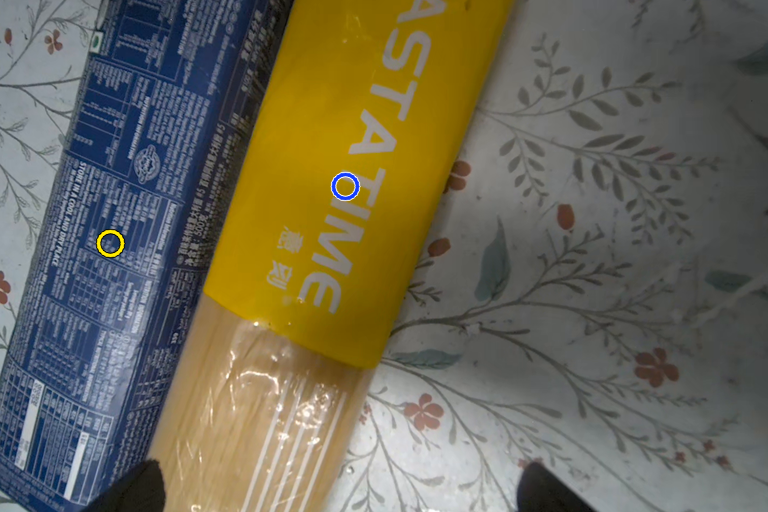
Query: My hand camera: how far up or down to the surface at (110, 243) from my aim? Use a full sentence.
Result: For the arm to point straight at the surface at (110, 243), its up/down shift in the gripper's own frame is 32 millimetres up.
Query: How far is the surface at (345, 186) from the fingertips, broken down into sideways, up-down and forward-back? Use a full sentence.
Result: The end effector reaches the surface at (345, 186) with its fingertips after moving 4 millimetres right, 56 millimetres up and 71 millimetres forward.
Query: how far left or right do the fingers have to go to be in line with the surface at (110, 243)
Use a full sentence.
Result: Seen from the wrist camera, the surface at (110, 243) is offset from the fingertips by 93 millimetres left.
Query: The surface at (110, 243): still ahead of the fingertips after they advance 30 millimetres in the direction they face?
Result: yes
